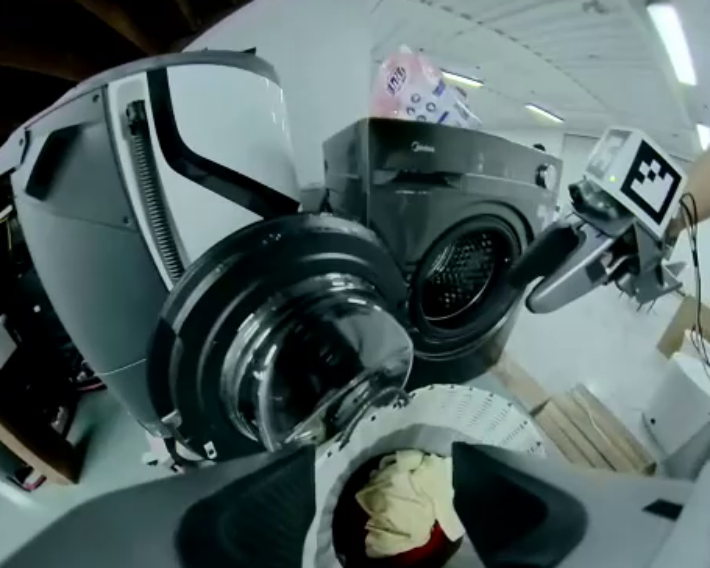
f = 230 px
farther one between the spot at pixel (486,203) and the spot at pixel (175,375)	spot at pixel (486,203)
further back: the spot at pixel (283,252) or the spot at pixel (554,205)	spot at pixel (554,205)
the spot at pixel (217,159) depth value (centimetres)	42.5
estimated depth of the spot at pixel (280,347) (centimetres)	25.6
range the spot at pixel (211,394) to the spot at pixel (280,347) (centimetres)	11.6
